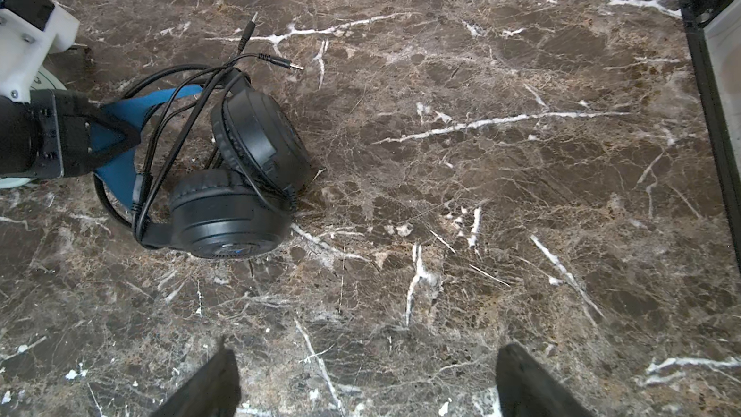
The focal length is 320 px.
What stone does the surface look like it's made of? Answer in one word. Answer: Marble
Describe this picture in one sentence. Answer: A black over-ear headset with a bundled cable lies on a brown marble-patterned surface with white veins, with robot parts visible beside it and dark gripper tips at the bottom edge.
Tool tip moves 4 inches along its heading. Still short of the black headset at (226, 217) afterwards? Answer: Yes.
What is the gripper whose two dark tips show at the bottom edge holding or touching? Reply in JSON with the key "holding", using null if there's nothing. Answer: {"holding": null}
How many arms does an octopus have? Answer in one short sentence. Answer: An octopus has eight arms.
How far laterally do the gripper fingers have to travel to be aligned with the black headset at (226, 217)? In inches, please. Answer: 4.2 inches to the left.
